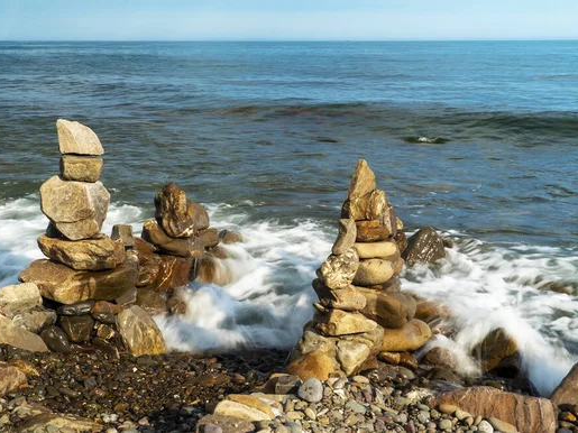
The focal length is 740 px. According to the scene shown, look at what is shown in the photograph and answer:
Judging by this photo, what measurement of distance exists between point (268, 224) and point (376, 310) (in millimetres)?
6993

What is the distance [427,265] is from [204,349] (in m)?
5.00

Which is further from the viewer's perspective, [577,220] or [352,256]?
[577,220]

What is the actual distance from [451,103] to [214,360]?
118 feet

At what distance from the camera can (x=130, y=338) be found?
1021 cm

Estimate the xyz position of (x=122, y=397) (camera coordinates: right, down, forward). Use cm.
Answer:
(-197, 215, 869)

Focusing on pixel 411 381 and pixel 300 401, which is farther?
pixel 411 381

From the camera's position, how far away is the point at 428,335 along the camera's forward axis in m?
10.7

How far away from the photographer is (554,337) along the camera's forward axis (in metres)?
11.0

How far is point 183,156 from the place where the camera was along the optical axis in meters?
25.6

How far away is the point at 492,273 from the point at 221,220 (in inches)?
258

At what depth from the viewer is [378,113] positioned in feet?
128

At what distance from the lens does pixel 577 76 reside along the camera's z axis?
223ft

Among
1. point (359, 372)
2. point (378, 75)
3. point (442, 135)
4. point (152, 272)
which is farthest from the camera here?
point (378, 75)

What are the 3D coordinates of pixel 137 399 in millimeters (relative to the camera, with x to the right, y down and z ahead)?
(-1787, 2164, 8637)

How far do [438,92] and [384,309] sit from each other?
43.7 m

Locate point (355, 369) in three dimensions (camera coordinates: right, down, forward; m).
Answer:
(0.85, 1.97, 9.51)

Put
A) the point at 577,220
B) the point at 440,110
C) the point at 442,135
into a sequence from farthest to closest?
the point at 440,110 → the point at 442,135 → the point at 577,220

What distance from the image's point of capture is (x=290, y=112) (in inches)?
1551

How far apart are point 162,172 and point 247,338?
12.7m

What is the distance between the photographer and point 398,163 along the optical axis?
25.2 meters

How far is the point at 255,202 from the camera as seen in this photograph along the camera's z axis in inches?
754

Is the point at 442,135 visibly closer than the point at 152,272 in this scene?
No
